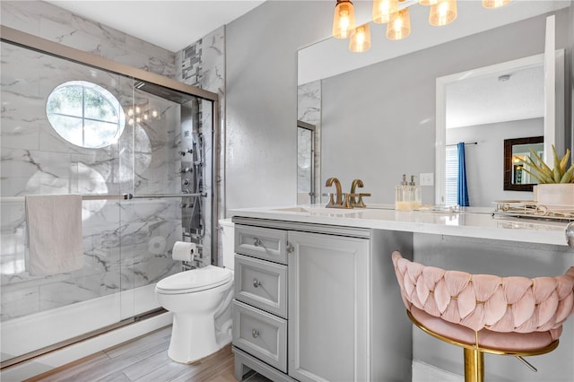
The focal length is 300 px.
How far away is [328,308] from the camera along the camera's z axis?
1.23 meters

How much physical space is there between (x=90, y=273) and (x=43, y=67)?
58.7 inches

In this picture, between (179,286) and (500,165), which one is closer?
(500,165)

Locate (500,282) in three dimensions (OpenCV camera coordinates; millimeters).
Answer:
(550, 236, 761)

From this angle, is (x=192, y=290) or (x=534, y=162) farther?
(x=192, y=290)

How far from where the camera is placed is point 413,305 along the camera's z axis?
40.1 inches

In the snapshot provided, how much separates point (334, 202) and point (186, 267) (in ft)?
4.93

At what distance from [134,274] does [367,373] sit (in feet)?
6.63

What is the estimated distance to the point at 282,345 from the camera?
4.52 ft

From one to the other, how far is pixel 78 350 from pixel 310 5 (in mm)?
2685

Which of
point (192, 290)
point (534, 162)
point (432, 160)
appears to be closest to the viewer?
point (534, 162)

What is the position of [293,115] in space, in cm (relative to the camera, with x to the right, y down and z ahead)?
(5, -54, 211)

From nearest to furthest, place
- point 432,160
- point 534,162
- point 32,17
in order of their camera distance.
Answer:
point 534,162 → point 432,160 → point 32,17

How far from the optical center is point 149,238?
2508 mm

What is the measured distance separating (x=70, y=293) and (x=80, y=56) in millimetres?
1690

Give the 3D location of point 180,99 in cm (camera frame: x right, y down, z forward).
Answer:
(-90, -77, 251)

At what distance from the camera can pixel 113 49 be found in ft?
8.77

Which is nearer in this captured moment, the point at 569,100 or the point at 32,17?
the point at 569,100

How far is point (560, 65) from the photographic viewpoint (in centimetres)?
118

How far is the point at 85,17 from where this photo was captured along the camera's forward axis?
97.7 inches

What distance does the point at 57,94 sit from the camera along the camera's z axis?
2.15 m

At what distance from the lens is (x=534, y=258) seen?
1.21 metres

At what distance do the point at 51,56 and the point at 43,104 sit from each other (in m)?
0.42
